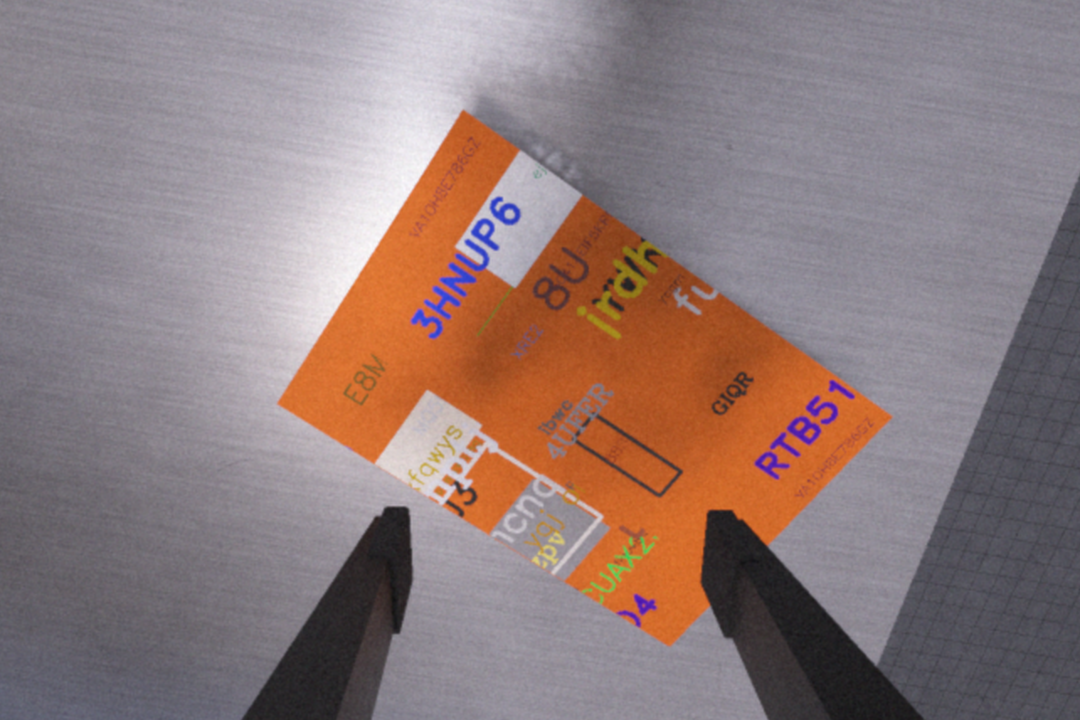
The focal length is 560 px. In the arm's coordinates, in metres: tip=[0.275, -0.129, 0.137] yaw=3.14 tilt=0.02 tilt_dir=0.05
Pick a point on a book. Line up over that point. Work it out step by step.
Book: pixel (571, 384)
Where the gripper would land: (546, 414)
Error right in the image ≈ 0.009 m
Error up in the image ≈ 0.011 m
Image right, in the arm's axes = (cos(yaw), sin(yaw)) = (cos(3.14), sin(3.14)) = (-1.000, 0.002)
Image up, in the arm's axes = (-sin(yaw), cos(yaw)) = (-0.002, -1.000)
Move = error right × image right + error up × image up = 0.009 × (-1.000, 0.002) + 0.011 × (-0.002, -1.000) = (-0.009, -0.011) m
Target = tip + move = (0.275, -0.129) + (-0.009, -0.011) = (0.266, -0.140) m
Length of the move = √((-0.009)² + (-0.011)²) = 0.014 m
Lined up before the move (within 0.02 m)? 0.014 < 0.02, so yes
